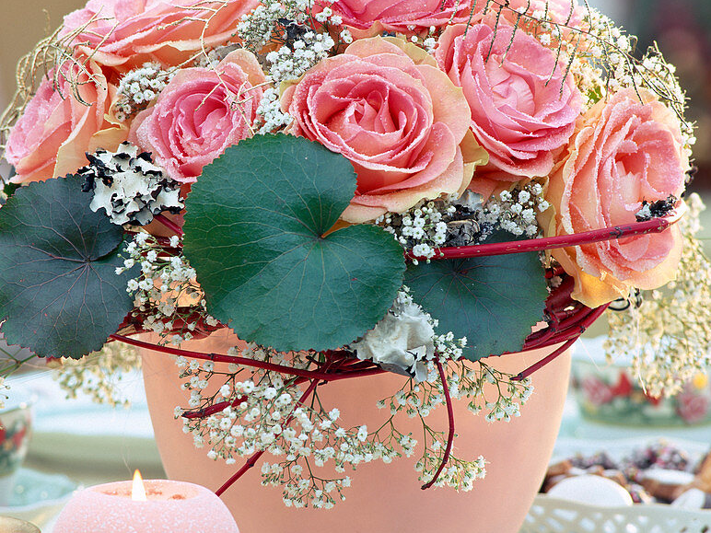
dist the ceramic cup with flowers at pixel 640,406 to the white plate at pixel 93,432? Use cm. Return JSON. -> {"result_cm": 30.5}
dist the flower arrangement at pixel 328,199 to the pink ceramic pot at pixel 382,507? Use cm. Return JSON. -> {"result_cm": 12.4}
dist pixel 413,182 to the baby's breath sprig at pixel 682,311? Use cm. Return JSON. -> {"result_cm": 16.8}
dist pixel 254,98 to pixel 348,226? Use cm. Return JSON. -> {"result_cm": 6.1}
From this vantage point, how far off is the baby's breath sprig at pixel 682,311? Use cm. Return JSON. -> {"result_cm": 67.5}
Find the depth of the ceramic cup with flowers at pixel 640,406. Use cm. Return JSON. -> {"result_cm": 93.7}
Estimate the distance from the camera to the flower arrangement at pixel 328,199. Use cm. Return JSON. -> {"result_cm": 55.2}
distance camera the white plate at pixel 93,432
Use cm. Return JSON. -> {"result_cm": 89.3}
